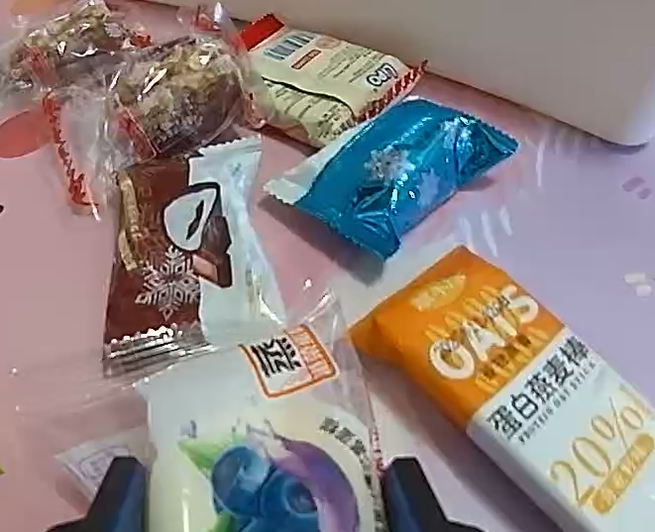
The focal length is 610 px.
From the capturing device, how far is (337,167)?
0.622ft

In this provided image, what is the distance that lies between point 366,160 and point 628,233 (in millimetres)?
103

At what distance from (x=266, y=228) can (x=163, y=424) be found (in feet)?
0.311

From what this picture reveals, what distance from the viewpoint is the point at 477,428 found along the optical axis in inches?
5.29

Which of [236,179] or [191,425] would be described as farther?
[236,179]

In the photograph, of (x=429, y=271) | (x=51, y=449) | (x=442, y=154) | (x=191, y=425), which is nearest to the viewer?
(x=191, y=425)

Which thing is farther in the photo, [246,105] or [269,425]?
[246,105]

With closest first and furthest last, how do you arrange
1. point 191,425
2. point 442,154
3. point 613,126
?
1. point 191,425
2. point 442,154
3. point 613,126

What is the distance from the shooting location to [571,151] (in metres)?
0.232

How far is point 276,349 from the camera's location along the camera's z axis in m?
0.126

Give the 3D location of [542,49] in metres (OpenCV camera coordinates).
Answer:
(0.086, -0.086, 0.218)

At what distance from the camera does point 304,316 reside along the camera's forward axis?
174mm

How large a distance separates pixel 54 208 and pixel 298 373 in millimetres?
128

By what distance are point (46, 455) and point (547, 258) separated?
166mm

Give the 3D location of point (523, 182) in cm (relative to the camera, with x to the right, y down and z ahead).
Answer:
(7.4, -3.2, 21.8)

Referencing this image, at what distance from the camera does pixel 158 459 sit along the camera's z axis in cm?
10.8

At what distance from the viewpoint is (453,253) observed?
6.92 inches

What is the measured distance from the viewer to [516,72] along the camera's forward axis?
233 millimetres

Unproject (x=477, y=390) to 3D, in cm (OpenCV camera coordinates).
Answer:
(3.6, 2.9, 13.8)

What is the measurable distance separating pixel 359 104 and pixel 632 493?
0.522 ft

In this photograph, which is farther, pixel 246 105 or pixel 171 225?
pixel 246 105

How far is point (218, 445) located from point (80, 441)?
58 millimetres

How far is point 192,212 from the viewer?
0.175 meters
